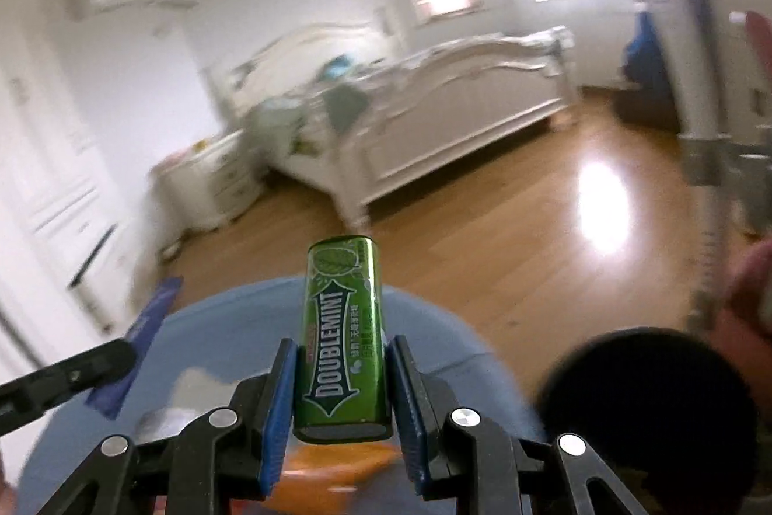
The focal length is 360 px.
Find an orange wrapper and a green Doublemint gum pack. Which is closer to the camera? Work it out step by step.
Orange wrapper: at (329, 476), depth ≈ 20.7 cm
Green Doublemint gum pack: at (345, 336), depth ≈ 11.5 cm
Compare the depths: 11.5 < 20.7
Answer: green Doublemint gum pack
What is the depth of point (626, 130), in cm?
172.4
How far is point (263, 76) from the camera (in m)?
3.067
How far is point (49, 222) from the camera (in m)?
1.022
